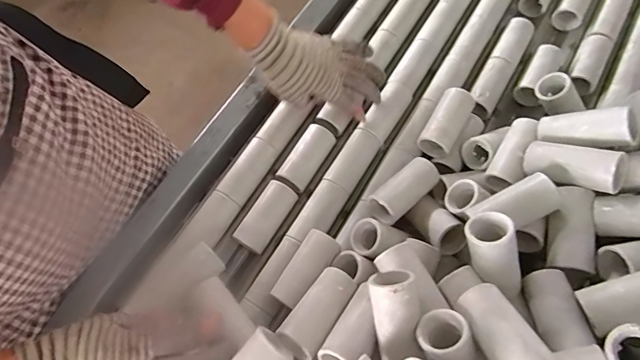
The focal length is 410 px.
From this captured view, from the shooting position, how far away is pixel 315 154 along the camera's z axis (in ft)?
1.689

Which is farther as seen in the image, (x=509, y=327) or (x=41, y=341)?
(x=41, y=341)

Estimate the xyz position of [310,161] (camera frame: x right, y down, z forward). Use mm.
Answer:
(-12, -23, 510)

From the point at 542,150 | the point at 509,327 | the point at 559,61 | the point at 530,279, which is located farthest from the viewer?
the point at 559,61

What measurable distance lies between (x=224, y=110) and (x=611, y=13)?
0.568 meters

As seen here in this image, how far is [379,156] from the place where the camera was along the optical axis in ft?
1.700

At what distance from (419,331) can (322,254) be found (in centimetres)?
13.6

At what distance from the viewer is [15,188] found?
0.298 m

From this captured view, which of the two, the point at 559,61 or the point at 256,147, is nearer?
the point at 256,147

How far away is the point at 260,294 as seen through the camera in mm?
443

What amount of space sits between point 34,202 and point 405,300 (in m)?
0.297

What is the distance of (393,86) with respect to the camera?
0.543 m

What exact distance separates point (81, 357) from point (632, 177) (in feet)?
1.726

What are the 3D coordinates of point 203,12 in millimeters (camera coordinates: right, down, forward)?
(-114, -164, 402)

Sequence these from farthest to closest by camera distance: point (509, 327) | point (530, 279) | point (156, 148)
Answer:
1. point (156, 148)
2. point (530, 279)
3. point (509, 327)

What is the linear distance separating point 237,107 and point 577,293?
1.340ft

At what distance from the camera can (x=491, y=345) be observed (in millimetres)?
307

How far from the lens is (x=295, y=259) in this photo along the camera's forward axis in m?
0.435

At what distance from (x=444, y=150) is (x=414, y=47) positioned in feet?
0.535

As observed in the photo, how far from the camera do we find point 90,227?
0.391 m

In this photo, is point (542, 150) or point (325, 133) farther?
point (325, 133)

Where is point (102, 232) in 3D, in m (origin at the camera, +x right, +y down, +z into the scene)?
(-0.224, 0.054, 0.423)

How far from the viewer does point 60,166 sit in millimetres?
339
